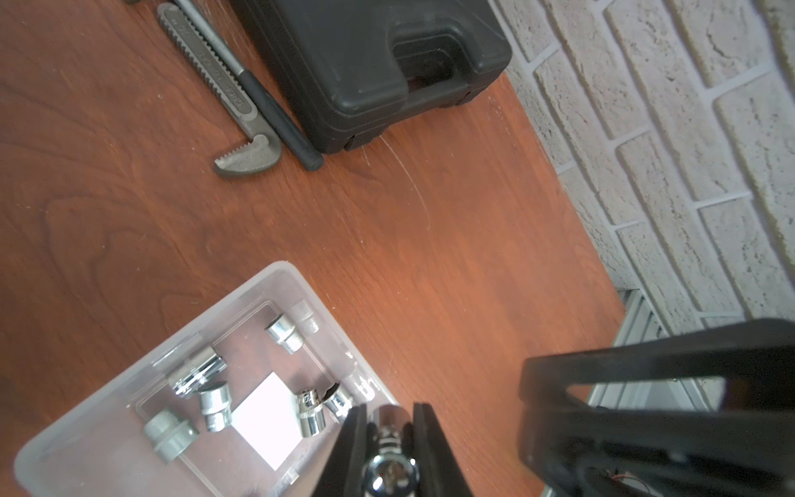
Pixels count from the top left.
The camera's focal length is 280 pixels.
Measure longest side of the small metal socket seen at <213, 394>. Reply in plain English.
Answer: Approximately 26 mm.
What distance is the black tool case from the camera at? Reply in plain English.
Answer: Approximately 198 mm.
